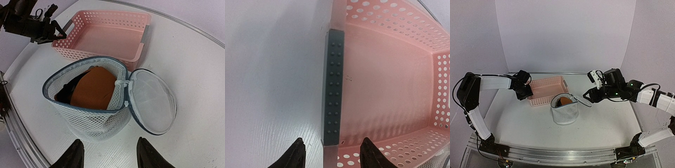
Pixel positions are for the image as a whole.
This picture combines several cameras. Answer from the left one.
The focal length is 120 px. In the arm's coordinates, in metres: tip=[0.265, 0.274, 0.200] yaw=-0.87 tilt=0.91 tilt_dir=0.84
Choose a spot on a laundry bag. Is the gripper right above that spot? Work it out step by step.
Laundry bag: at (88, 120)
Spot straight below the gripper: (126, 139)
Gap right in the image ≈ -0.055 m
Gap up in the image ≈ 0.036 m
Image right, in the arm's axes = (cos(yaw), sin(yaw)) = (cos(-0.87), sin(-0.87)) = (0.645, -0.764)
Image up, in the arm's axes = (-sin(yaw), cos(yaw)) = (0.764, 0.645)
Move = gap right · image right + gap up · image up = -0.055 · (0.645, -0.764) + 0.036 · (0.764, 0.645) = (-0.008, 0.065) m
Goal = tip + move = (0.265, 0.274) + (-0.008, 0.065) = (0.257, 0.339) m
Distance to move = √((-0.008)² + 0.065²) = 0.065 m
Lined up (within 0.02 m)? 0.065 ≥ 0.02, so no
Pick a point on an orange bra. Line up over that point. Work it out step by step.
Orange bra: at (93, 89)
Spot straight below the gripper: (126, 139)
Gap right in the image ≈ -0.050 m
Gap up in the image ≈ 0.097 m
Image right, in the arm's axes = (cos(yaw), sin(yaw)) = (cos(-0.87), sin(-0.87)) = (0.645, -0.764)
Image up, in the arm's axes = (-sin(yaw), cos(yaw)) = (0.764, 0.645)
Move = gap right · image right + gap up · image up = -0.050 · (0.645, -0.764) + 0.097 · (0.764, 0.645) = (0.042, 0.101) m
Goal = tip + move = (0.265, 0.274) + (0.042, 0.101) = (0.307, 0.375) m
Distance to move = √(0.042² + 0.101²) = 0.109 m
Lined up to begin with (within 0.02 m)? 0.109 ≥ 0.02, so no
